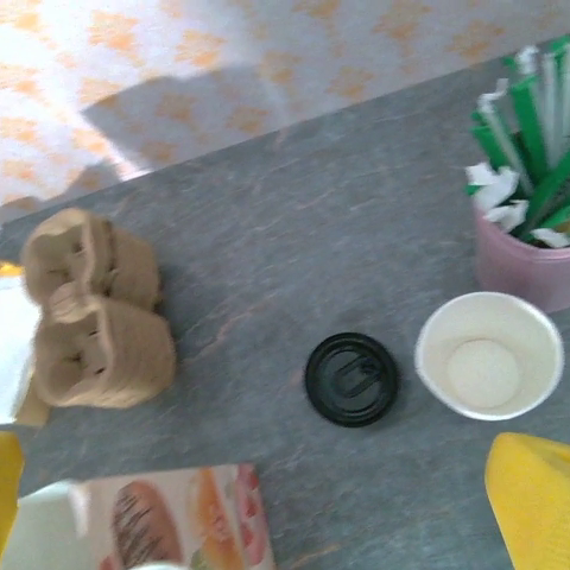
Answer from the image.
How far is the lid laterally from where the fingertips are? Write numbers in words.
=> ten centimetres to the right
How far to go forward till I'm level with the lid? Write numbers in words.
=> thirty centimetres
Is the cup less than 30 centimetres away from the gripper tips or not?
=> no
